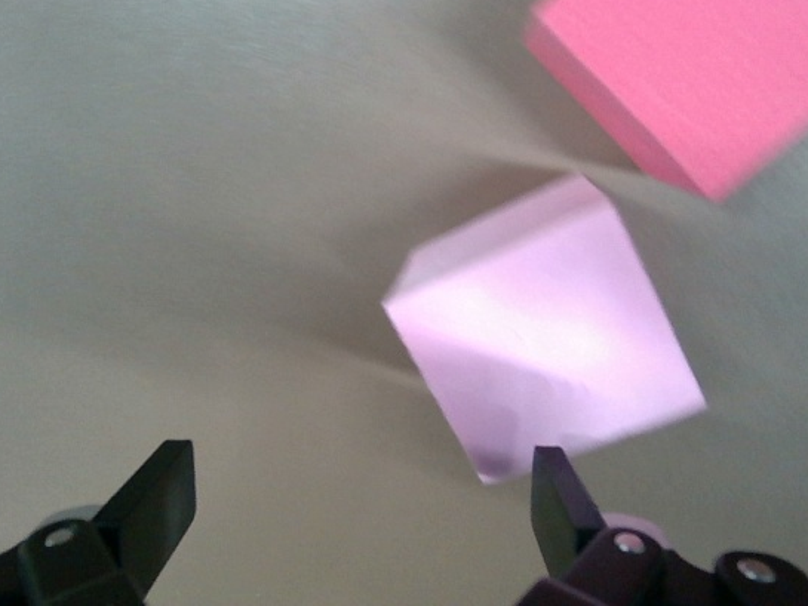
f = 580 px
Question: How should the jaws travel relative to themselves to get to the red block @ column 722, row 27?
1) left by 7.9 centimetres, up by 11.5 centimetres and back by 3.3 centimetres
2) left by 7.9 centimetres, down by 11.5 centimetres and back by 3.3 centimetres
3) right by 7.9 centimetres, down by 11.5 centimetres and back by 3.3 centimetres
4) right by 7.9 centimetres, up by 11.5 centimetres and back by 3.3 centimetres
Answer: 4) right by 7.9 centimetres, up by 11.5 centimetres and back by 3.3 centimetres

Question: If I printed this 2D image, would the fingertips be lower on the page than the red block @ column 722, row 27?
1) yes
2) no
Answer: 1) yes

